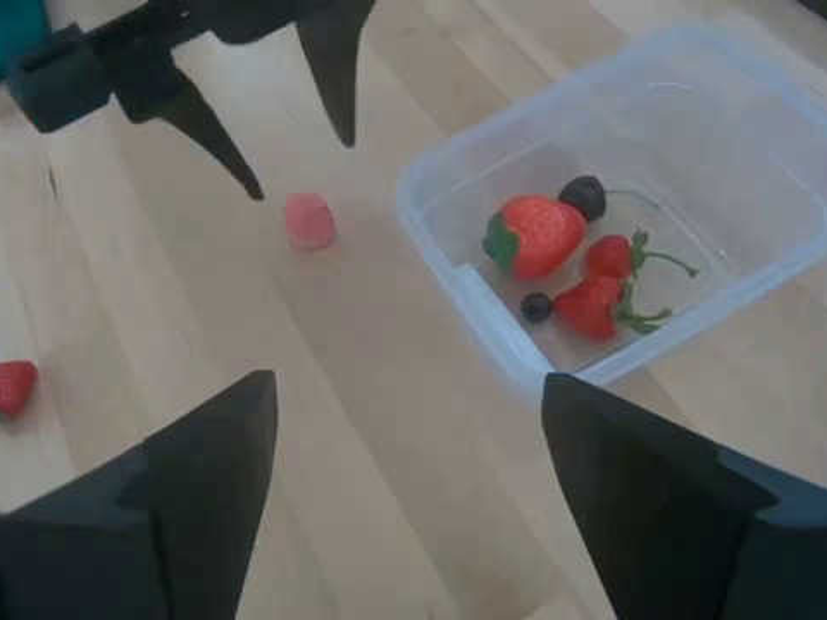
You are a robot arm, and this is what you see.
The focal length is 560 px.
9.9 cm wide hole, the tub pass or not
No
